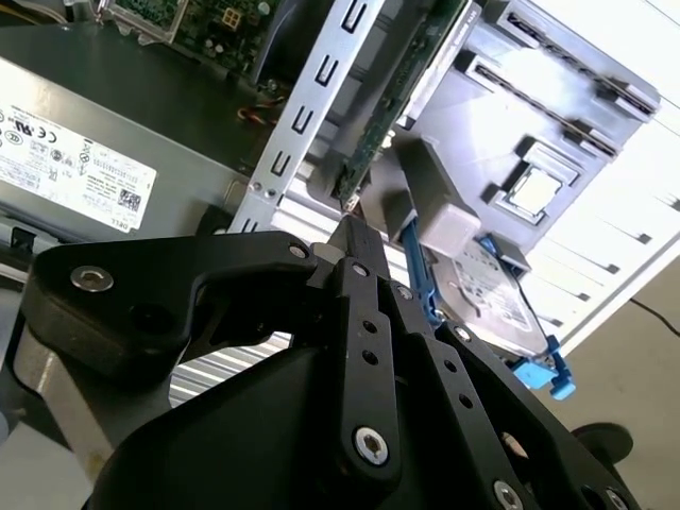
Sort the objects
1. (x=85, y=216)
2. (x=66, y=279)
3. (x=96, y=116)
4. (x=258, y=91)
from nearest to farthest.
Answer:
(x=66, y=279)
(x=96, y=116)
(x=85, y=216)
(x=258, y=91)

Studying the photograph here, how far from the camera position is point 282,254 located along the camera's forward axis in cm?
11.1

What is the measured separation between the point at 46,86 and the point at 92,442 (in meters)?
0.19

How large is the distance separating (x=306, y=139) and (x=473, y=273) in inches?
7.79

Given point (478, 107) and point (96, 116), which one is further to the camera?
point (478, 107)

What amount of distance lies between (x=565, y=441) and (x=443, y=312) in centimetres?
17.6

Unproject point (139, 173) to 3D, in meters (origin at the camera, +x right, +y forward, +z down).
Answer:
(-0.098, 0.207, -0.040)

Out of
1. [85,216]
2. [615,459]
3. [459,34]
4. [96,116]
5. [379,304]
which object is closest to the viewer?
[379,304]

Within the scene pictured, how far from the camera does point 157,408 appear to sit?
2.64 inches

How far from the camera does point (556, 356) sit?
11.51 inches

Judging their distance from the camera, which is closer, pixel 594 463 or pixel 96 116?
pixel 594 463

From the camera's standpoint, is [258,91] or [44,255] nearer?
[44,255]

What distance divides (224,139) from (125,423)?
0.19 metres

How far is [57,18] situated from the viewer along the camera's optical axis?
297 mm

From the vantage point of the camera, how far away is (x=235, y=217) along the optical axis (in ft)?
0.66

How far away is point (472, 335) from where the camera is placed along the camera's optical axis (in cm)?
11.8

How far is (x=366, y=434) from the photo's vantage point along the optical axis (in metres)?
0.06

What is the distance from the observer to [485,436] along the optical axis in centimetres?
7.4

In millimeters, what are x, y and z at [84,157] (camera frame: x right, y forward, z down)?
(-124, 203, -47)

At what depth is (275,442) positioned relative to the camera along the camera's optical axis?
0.208ft

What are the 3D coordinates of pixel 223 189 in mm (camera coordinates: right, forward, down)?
(-58, 210, -32)

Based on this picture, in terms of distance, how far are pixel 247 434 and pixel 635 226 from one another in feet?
1.46

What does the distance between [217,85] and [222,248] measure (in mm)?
237
